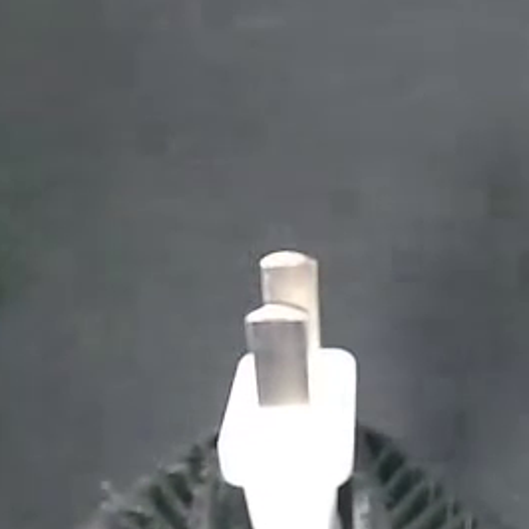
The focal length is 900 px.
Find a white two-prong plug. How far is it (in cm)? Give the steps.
Location: (287, 436)
Opposite edges: (219, 449), (352, 456)
Size in the image = sqrt((352 - 219)**2 + (456 - 449)**2) = 133 px
True size ~ 1.7 cm
Depth = focal length * true size / size in the image = 900 * 1.7 / 133 = 11.5 cm
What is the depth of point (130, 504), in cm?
10.8
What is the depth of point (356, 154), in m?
0.143
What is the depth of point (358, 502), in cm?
11.7
